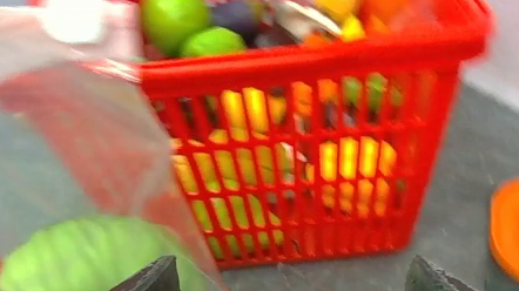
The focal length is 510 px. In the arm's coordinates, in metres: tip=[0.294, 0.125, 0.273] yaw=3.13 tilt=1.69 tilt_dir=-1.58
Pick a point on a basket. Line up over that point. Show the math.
Basket: pixel (315, 211)
Where the gripper would land: below the image
Error right in the image ≈ 0.008 m
Error up in the image ≈ 0.204 m
Image right, in the arm's axes = (cos(yaw), sin(yaw)) = (cos(3.13), sin(3.13)) = (-1.000, 0.012)
Image up, in the arm's axes = (-sin(yaw), cos(yaw)) = (-0.012, -1.000)
Move = error right × image right + error up × image up = 0.008 × (-1.000, 0.012) + 0.204 × (-0.012, -1.000) = (-0.010, -0.204) m
Target = tip + move = (0.294, 0.125) + (-0.010, -0.204) = (0.284, -0.079) m
Length of the move = √((-0.010)² + (-0.204)²) = 0.204 m
Lined up to begin with (within 0.02 m)? 0.204 ≥ 0.02, so no
